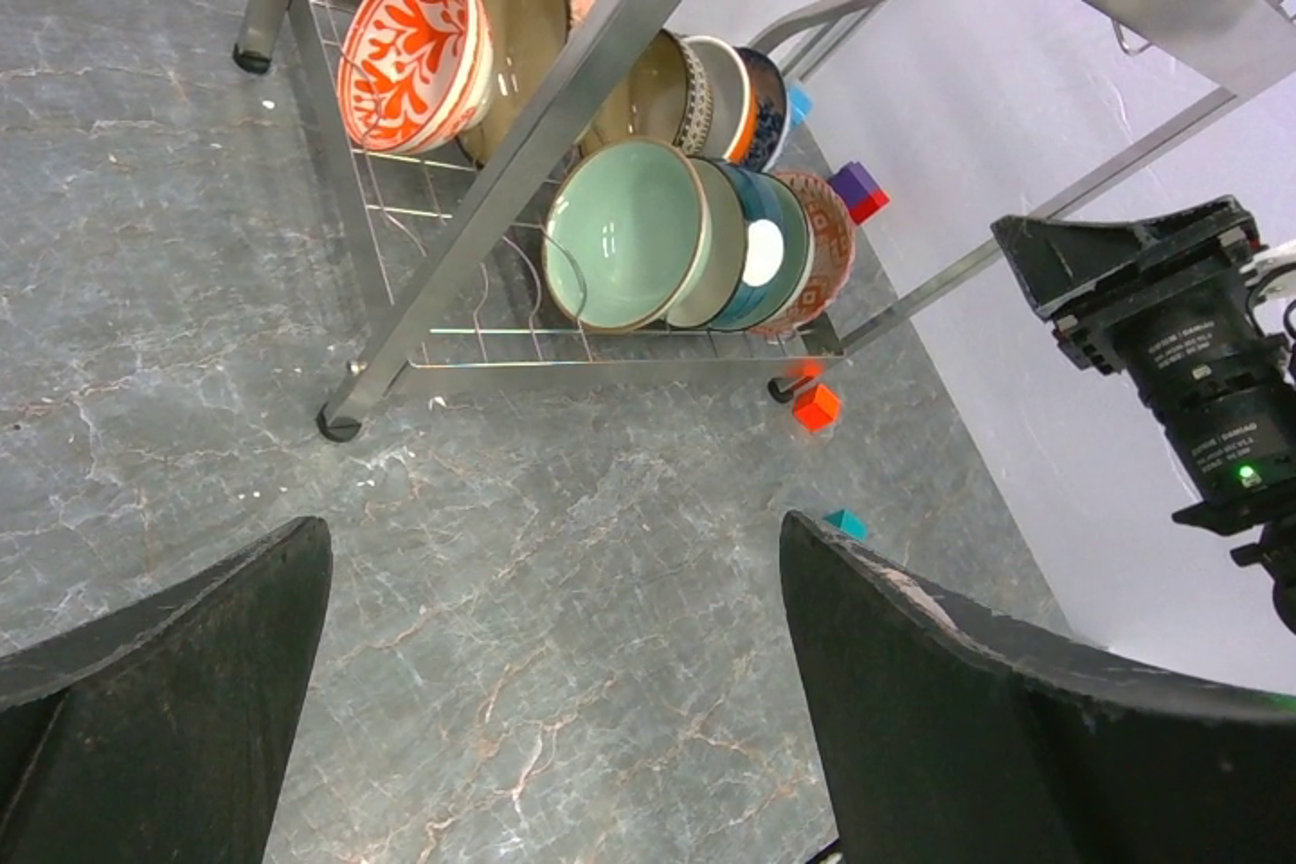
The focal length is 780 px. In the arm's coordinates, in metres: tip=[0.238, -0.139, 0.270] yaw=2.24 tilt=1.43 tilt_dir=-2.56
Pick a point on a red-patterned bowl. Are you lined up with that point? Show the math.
Red-patterned bowl: at (405, 69)
Spot straight below the gripper: (263, 731)
Error right in the picture: about -0.001 m
Error up in the picture: about 0.358 m
Picture right, in the arm's axes = (cos(yaw), sin(yaw)) = (cos(2.24), sin(2.24)) = (-0.620, 0.784)
Picture up, in the arm's axes = (-sin(yaw), cos(yaw)) = (-0.784, -0.620)
Move = error right * picture right + error up * picture up = -0.001 * (-0.620, 0.784) + 0.358 * (-0.784, -0.620) = (-0.280, -0.223) m
New position = tip + move = (0.238, -0.139) + (-0.280, -0.223) = (-0.042, -0.362) m
Length of the move = sqrt((-0.280)^2 + (-0.223)^2) = 0.358 m
Lined up (within 0.02 m)? 0.358 >= 0.02, so no
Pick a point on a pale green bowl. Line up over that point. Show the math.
Pale green bowl: at (623, 233)
Spot straight below the gripper: (263, 731)
Error right in the picture: about 0.153 m
Error up in the picture: about 0.303 m
Picture right, in the arm's axes = (cos(yaw), sin(yaw)) = (cos(2.24), sin(2.24)) = (-0.620, 0.784)
Picture up, in the arm's axes = (-sin(yaw), cos(yaw)) = (-0.784, -0.620)
Move = error right * picture right + error up * picture up = 0.153 * (-0.620, 0.784) + 0.303 * (-0.784, -0.620) = (-0.332, -0.068) m
New position = tip + move = (0.238, -0.139) + (-0.332, -0.068) = (-0.094, -0.207) m
Length of the move = sqrt((-0.332)^2 + (-0.068)^2) = 0.339 m
Lined up already (within 0.02 m)? 0.339 >= 0.02, so no
